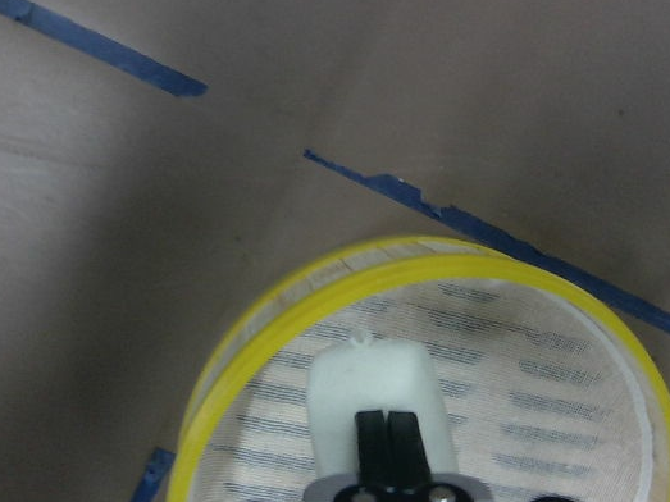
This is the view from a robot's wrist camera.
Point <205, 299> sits 27.5cm from the camera.
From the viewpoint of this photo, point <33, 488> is 27.5cm away.
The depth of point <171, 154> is 26.2cm.
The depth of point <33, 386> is 26.8cm.
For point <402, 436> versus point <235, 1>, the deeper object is point <235, 1>.
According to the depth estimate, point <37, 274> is 26.1cm from the camera.
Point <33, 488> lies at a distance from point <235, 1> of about 23.8cm.
